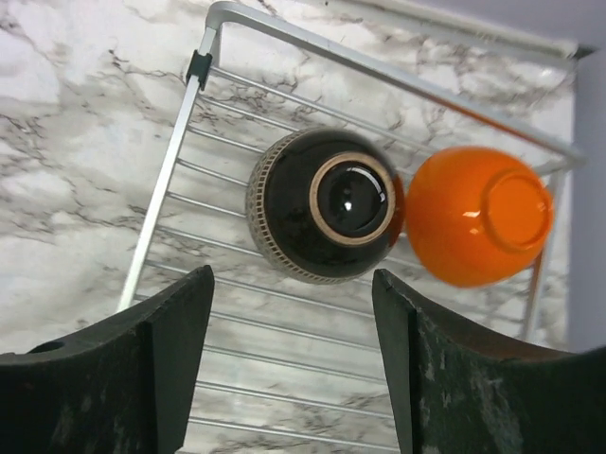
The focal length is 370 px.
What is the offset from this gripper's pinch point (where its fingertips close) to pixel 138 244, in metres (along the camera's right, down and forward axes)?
(-0.094, -0.011, 0.071)

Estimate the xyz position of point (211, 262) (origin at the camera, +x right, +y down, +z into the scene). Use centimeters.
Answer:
(-7.5, 2.6, 29.6)

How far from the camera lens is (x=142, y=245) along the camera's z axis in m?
0.221

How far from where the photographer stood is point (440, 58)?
14.33 inches

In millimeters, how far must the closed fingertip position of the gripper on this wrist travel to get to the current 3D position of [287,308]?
168

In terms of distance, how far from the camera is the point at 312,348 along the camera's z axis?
315 millimetres

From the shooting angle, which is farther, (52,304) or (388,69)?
(52,304)

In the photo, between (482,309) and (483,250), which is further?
(482,309)

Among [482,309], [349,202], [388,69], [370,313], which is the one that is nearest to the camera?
[349,202]

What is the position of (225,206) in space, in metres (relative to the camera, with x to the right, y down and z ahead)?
(-0.065, -0.019, 0.301)

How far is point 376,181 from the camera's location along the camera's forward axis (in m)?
0.218

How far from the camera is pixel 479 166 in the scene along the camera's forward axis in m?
0.262

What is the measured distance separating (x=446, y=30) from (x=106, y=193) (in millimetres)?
351

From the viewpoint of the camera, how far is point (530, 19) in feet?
1.256

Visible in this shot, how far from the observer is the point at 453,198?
25.9 cm

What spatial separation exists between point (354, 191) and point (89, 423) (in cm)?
17.1

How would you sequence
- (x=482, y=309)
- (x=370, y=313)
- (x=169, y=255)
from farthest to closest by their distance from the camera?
(x=482, y=309), (x=370, y=313), (x=169, y=255)

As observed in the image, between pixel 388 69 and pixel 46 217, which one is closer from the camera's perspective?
pixel 388 69

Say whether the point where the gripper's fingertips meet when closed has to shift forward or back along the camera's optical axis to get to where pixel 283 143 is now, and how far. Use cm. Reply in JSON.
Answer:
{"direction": "forward", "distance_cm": 8.9}

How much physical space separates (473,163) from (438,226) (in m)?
0.052

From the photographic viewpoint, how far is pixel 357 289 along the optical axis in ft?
1.076

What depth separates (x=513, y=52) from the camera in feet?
1.291

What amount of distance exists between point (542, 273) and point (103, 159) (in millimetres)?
355

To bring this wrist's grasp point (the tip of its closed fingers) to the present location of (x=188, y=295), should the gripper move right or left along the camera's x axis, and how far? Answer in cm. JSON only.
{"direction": "left", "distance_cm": 3.2}

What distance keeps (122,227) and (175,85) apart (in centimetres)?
12.0

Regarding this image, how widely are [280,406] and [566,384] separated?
11.71 inches

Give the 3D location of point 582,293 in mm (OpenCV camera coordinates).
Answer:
(300, 69, 398)
